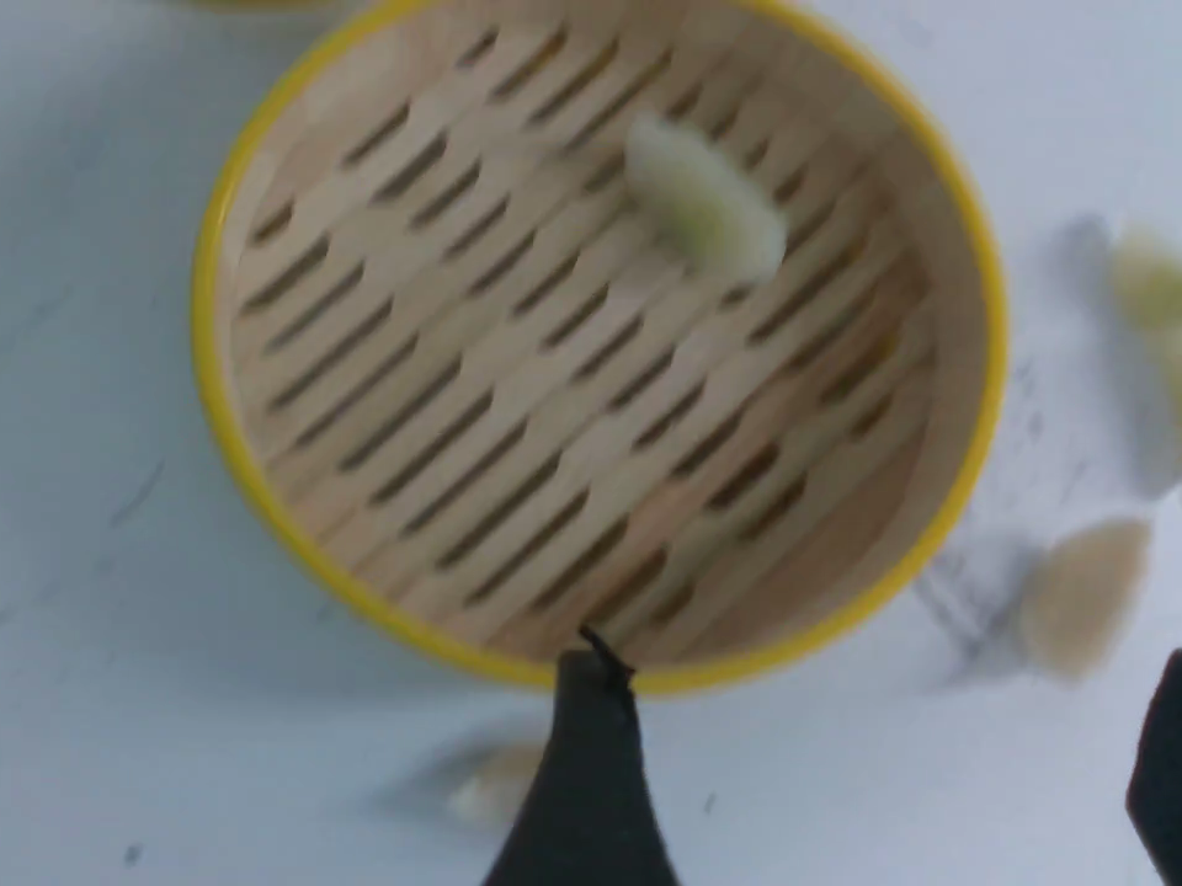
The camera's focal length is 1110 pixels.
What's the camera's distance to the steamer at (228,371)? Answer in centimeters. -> 31.3 centimeters, roughly.
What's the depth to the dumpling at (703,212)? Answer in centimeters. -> Roughly 34.4 centimeters from the viewpoint.
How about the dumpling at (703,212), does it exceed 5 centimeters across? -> no
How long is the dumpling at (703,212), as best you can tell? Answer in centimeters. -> Around 6.4 centimeters long.
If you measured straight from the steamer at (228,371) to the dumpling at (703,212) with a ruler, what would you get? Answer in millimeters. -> About 153 millimeters.
